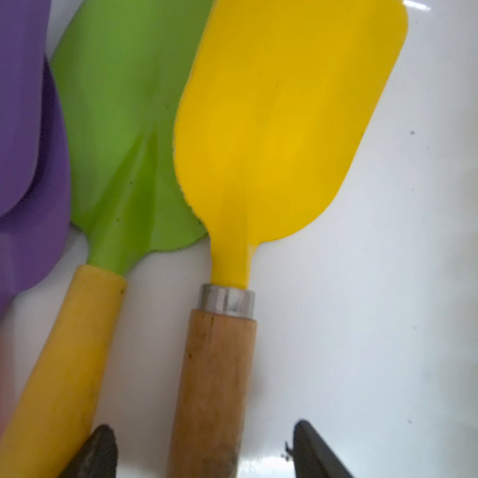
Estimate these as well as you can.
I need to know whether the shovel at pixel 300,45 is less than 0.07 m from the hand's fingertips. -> No
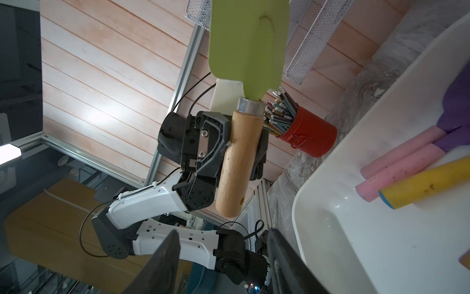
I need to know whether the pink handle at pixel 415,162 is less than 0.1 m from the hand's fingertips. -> No
